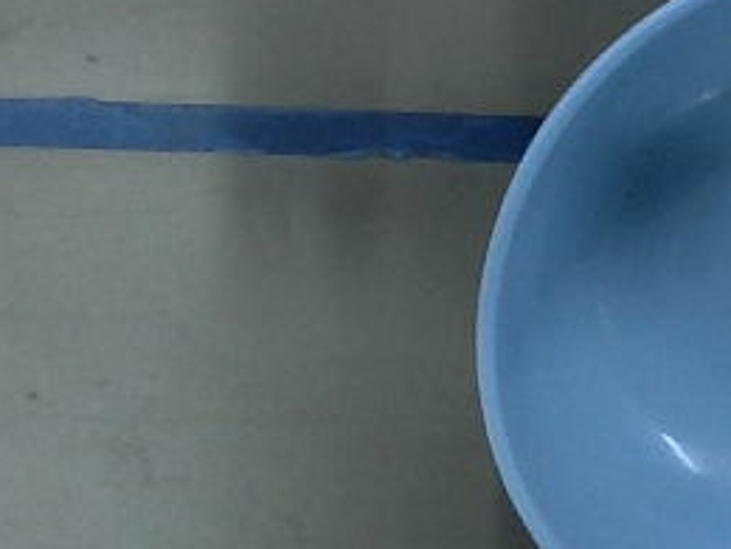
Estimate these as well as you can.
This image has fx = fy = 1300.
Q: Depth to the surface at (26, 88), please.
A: Approximately 0.236 m
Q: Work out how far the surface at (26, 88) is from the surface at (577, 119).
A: Approximately 0.099 m
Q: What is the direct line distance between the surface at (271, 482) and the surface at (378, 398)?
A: Approximately 0.026 m
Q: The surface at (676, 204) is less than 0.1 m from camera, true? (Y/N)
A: N
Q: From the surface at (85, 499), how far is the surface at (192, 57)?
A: Approximately 0.086 m
